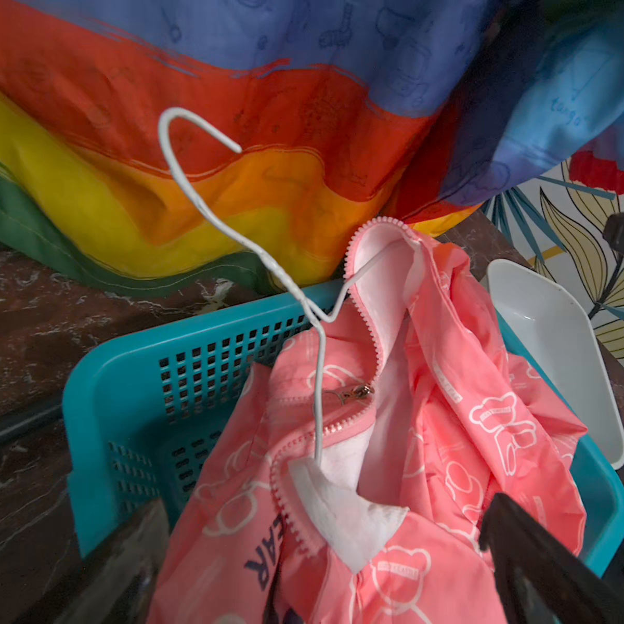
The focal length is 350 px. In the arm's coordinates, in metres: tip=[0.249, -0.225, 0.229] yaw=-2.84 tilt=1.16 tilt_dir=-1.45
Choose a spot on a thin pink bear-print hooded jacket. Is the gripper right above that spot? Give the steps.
Thin pink bear-print hooded jacket: at (343, 540)
Going straight down, the gripper lands at: (275, 535)
Error right in the picture ≈ 0.027 m
Error up in the picture ≈ 0.000 m
Picture right, in the arm's axes = (cos(yaw), sin(yaw)) = (cos(-2.84), sin(-2.84)) = (-0.955, -0.297)
Picture up, in the arm's axes = (-sin(yaw), cos(yaw)) = (0.297, -0.955)
Move = error right × picture right + error up × picture up = 0.027 × (-0.955, -0.297) + 0.000 × (0.297, -0.955) = (-0.026, -0.008) m
New position = tip + move = (0.249, -0.225) + (-0.026, -0.008) = (0.223, -0.233) m
Distance to move = √((-0.026)² + (-0.008)²) = 0.027 m
Lined up (within 0.02 m)? 0.027 ≥ 0.02, so no
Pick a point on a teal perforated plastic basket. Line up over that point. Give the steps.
Teal perforated plastic basket: at (152, 391)
Going straight down, the gripper lands at: (275, 535)
Error right in the picture ≈ -0.069 m
Error up in the picture ≈ 0.088 m
Picture right, in the arm's axes = (cos(yaw), sin(yaw)) = (cos(-2.84), sin(-2.84)) = (-0.955, -0.297)
Picture up, in the arm's axes = (-sin(yaw), cos(yaw)) = (0.297, -0.955)
Move = error right × picture right + error up × picture up = -0.069 × (-0.955, -0.297) + 0.088 × (0.297, -0.955) = (0.092, -0.064) m
New position = tip + move = (0.249, -0.225) + (0.092, -0.064) = (0.341, -0.289) m
Distance to move = √(0.092² + (-0.064)²) = 0.112 m
Lined up before the move (within 0.02 m)? 0.112 ≥ 0.02, so no
